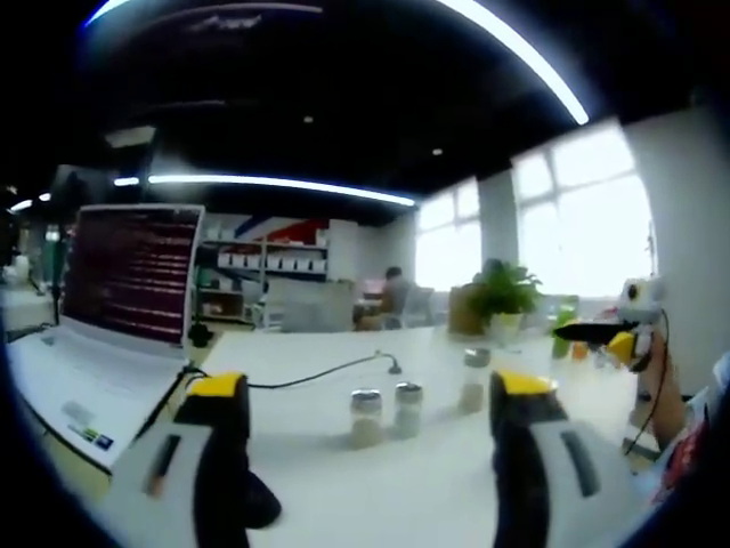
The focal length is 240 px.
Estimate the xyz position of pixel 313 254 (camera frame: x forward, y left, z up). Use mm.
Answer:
(5118, 1274, 386)

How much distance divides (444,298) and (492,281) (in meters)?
0.350

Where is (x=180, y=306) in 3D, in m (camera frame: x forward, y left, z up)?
(0.265, 0.280, -0.051)

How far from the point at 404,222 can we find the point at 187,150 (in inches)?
170.51

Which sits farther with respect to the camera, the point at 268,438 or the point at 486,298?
the point at 486,298

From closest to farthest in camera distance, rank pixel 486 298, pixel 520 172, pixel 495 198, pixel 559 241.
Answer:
pixel 486 298 → pixel 559 241 → pixel 520 172 → pixel 495 198

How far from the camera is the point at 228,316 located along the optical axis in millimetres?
4264

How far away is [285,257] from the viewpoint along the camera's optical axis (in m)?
4.825

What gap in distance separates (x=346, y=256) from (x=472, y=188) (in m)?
3.133

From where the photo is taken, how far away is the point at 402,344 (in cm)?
98.1

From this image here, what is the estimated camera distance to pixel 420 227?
442.5 cm

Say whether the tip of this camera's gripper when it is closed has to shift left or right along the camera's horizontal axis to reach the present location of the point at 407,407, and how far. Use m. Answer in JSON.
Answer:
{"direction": "right", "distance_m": 0.058}

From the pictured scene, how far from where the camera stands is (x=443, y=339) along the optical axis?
106.1 cm

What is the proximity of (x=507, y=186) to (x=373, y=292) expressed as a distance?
241.0 centimetres

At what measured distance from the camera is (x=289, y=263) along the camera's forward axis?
4.792 meters

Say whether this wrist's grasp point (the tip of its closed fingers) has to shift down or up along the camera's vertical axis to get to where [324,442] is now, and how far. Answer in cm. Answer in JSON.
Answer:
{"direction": "down", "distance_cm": 21.1}

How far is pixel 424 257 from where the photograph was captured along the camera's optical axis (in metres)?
4.258

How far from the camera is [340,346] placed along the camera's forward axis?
0.920 m

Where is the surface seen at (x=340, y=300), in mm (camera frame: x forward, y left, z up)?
(1601, 209, -197)

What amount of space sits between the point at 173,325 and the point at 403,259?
4.761m

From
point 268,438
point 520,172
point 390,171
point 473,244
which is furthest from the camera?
point 390,171

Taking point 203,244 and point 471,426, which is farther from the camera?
point 203,244

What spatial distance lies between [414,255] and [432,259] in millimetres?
570

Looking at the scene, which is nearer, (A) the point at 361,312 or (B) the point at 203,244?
(A) the point at 361,312

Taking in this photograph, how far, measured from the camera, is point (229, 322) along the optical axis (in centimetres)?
421.4

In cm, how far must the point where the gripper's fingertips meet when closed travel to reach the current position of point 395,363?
54.9

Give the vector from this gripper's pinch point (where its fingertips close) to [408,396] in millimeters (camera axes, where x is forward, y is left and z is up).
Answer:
(198, -59, -138)
